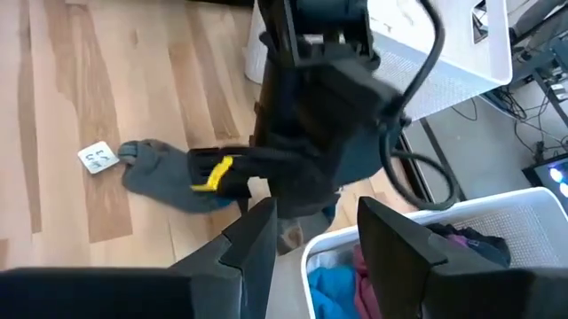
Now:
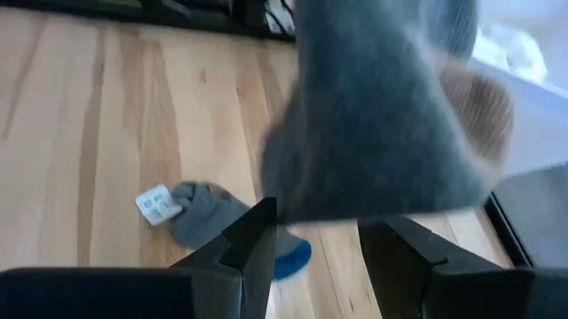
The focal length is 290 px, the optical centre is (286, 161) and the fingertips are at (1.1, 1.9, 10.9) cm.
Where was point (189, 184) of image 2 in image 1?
[132, 143]
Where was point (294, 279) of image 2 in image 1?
[223, 210]
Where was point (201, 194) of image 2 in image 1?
[143, 150]
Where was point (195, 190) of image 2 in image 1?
[138, 147]
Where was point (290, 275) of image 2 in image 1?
[221, 207]
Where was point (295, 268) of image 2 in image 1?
[225, 202]
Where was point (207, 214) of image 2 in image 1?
[151, 166]
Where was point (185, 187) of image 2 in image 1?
[129, 146]
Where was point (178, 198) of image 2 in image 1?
[123, 156]
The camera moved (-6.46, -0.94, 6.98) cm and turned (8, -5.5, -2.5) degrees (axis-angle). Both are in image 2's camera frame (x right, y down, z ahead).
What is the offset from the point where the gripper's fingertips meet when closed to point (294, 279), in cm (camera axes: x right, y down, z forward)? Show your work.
Same point in image 1: (223, 210)
Lens distortion: small
Without the rotation = (223, 210) rotated by (-8, 5.5, 2.5) degrees = (247, 249)
Parallax in x = 247 − 294 = -47 px
Pixels from centre = 247 − 286 = -39 px
Depth = (focal length × move right − pixels from centre × move ahead) ÷ parallax = (290 × (-6.46) − (-39) × 6.98) ÷ (-47) = (-1873.4 − (-272.22)) ÷ (-47) = -1601.18 ÷ (-47) = 34.1 cm
Right of the camera ≈ 0.9 cm
Down from the camera ≈ 14.0 cm
From the fingertips = (right, down, depth) − fingertips = (0.9, 14.0, 34.1) − (1.1, 1.9, 10.9) = (-0.2, 12.1, 23.2) cm
Between the fingers? no
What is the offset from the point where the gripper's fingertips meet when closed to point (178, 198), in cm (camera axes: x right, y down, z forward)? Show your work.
Same point in image 1: (123, 156)
Lens distortion: small, but the parallax is too slight for a reliable depth
Depth ≈ 32.7 cm
Right of the camera = (x − centre x) × depth ÷ focal length = (178 − 286) × 32.7 ÷ 290 = -12.2 cm
Down from the camera = (y − centre y) × depth ÷ focal length = (198 − 161) × 32.7 ÷ 290 = 4.2 cm
From the fingertips = (right, down, depth) − fingertips = (-12.2, 4.2, 32.7) − (1.1, 1.9, 10.9) = (-13.3, 2.3, 21.8) cm
Between the fingers? no
